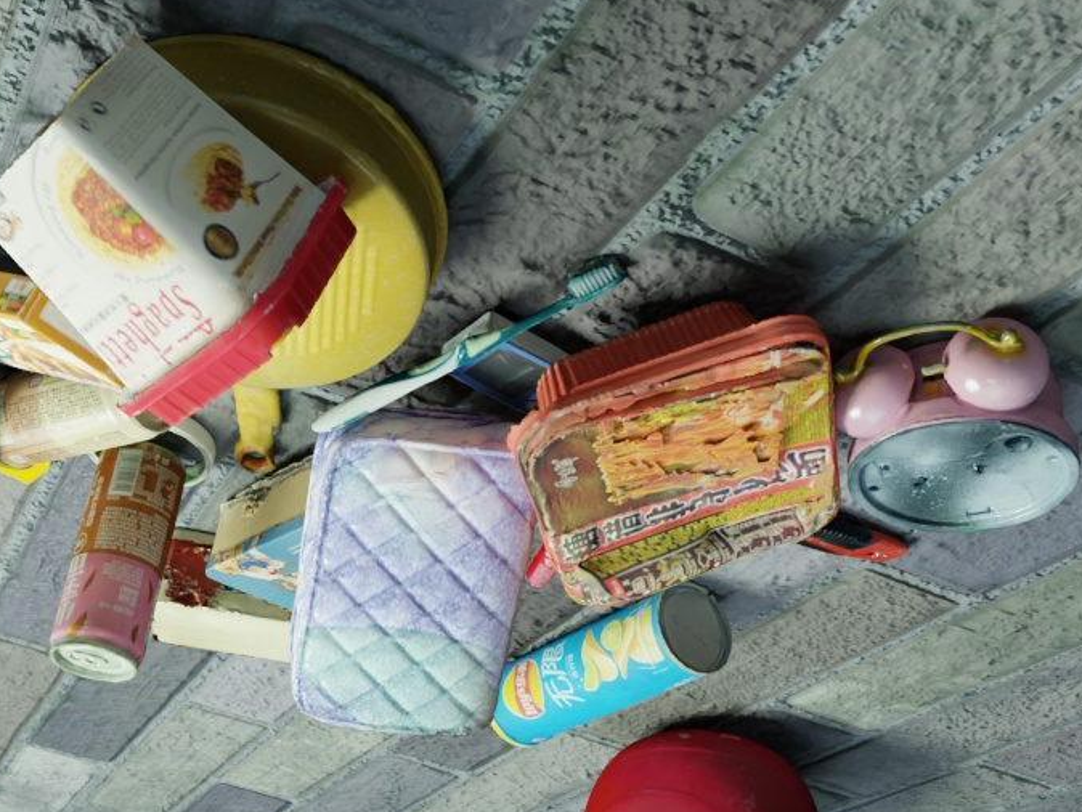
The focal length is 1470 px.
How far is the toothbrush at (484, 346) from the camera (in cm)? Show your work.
Opposite edges: (313, 431), (629, 259)
Physical span across the view: about 19.0 cm
Span in pixels = sqrt((629 - 313)^2 + (431 - 259)^2) = 360 px
Depth = focal length * physical span / span in pixels = 1470 * 19.0 / 360 = 77.6 cm
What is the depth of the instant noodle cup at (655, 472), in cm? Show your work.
Opposite edges: (530, 498), (834, 388)
Physical span across the view: about 17.3 cm
Span in pixels = sqrt((834 - 530)^2 + (498 - 388)^2) = 323 px
Depth = focal length * physical span / span in pixels = 1470 * 17.3 / 323 = 78.7 cm
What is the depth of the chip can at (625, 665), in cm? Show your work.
Opposite edges: (490, 721), (728, 623)
Physical span across the view: about 19.3 cm
Span in pixels = sqrt((728 - 490)^2 + (721 - 623)^2) = 257 px
Depth = focal length * physical span / span in pixels = 1470 * 19.3 / 257 = 110.4 cm
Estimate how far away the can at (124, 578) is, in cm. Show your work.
Opposite edges: (147, 442), (89, 680)
Physical span across the view: about 15.4 cm
Span in pixels = sqrt((147 - 89)^2 + (680 - 442)^2) = 245 px
Depth = focal length * physical span / span in pixels = 1470 * 15.4 / 245 = 92.4 cm
